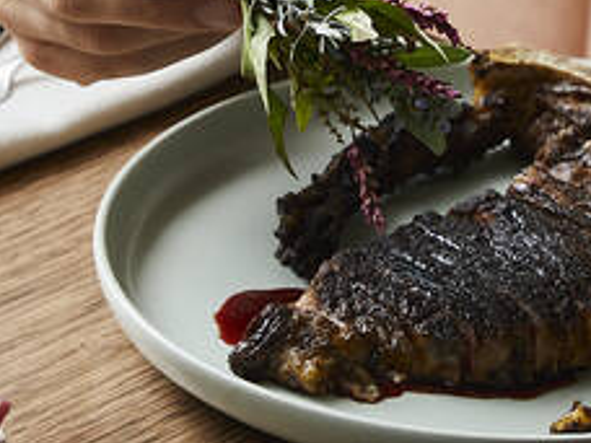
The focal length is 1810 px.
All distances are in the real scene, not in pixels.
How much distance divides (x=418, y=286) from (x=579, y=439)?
19 centimetres

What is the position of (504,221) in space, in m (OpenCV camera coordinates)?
(0.14, 0.00, 1.17)

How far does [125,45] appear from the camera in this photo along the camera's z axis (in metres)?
1.31

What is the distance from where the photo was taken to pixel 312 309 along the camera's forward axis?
109cm

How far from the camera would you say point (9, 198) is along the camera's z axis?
1301 mm

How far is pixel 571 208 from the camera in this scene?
1.20 m

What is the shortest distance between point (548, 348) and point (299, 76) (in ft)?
0.72

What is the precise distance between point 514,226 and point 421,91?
137 mm

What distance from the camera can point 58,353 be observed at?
1109mm

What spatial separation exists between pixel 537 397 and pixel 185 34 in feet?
1.33

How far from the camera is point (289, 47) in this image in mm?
1081

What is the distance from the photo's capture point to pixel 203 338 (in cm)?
113

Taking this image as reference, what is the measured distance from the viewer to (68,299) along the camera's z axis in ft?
3.83

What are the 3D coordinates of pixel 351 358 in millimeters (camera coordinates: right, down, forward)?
(32, 80, 1050)

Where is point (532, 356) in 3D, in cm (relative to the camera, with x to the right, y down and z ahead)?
(14, 8, 107)

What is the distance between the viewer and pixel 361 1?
1.09 metres

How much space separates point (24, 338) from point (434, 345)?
0.84ft

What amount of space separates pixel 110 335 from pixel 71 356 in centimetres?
3
